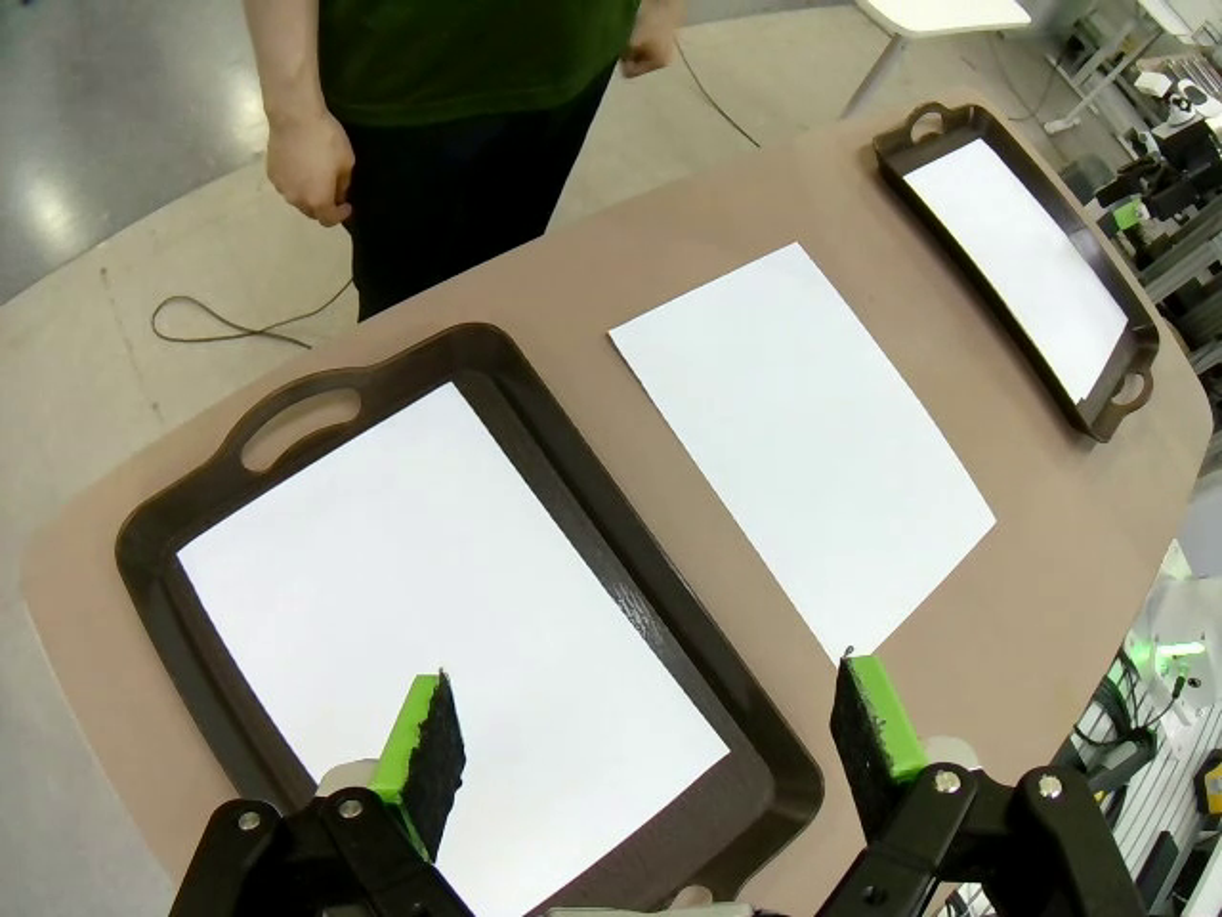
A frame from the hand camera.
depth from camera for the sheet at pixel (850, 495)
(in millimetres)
497 millimetres

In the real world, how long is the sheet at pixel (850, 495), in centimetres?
29.6 centimetres

